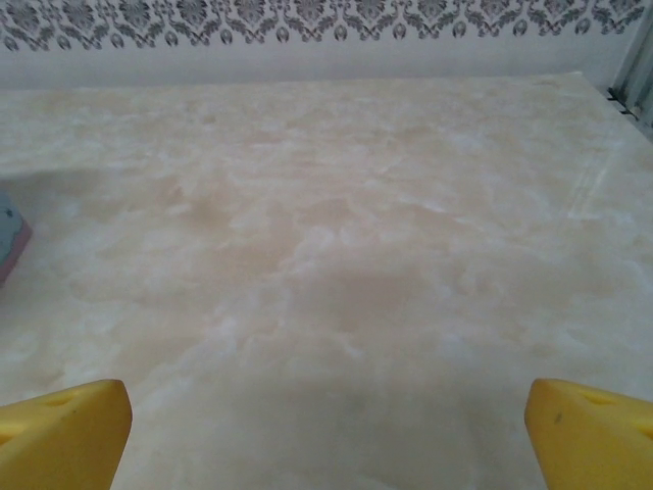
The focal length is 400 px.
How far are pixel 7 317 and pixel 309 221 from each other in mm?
180

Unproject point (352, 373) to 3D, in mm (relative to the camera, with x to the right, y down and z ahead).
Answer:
(12, 58, 187)

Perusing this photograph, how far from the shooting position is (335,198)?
28.1cm

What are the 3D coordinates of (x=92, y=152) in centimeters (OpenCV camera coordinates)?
(-20.1, -8.3, 34.2)

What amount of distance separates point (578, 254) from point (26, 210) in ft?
1.22

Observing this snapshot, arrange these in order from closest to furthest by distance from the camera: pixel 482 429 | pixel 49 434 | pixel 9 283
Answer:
pixel 49 434
pixel 482 429
pixel 9 283

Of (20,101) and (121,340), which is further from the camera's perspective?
(20,101)

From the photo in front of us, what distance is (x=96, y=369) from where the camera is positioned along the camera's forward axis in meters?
0.19

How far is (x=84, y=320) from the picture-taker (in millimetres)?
216

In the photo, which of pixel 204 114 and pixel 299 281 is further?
pixel 204 114

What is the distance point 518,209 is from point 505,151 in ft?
0.24

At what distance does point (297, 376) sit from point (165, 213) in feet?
0.52

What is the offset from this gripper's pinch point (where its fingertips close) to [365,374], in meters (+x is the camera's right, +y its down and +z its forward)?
(0.018, 0.023, 0.093)

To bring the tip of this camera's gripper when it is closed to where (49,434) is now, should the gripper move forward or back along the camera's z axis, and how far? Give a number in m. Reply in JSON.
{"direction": "back", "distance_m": 0.025}

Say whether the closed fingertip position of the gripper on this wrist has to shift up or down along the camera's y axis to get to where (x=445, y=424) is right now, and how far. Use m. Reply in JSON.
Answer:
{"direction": "down", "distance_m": 0.038}

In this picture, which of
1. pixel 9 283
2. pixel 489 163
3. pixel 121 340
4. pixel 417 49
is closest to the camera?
pixel 121 340

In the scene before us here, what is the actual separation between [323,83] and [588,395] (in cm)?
40.1

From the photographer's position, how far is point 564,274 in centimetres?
22.3

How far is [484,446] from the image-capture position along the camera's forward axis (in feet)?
0.53

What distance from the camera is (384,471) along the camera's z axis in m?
0.16

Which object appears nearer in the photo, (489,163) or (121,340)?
(121,340)

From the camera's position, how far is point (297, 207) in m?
0.28

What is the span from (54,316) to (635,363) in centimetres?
29.5

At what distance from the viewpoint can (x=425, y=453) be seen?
16.1 centimetres

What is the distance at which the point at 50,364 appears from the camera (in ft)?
0.65

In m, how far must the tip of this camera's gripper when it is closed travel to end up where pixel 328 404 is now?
0.09

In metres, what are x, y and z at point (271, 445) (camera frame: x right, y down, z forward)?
(-0.023, 0.081, 0.166)
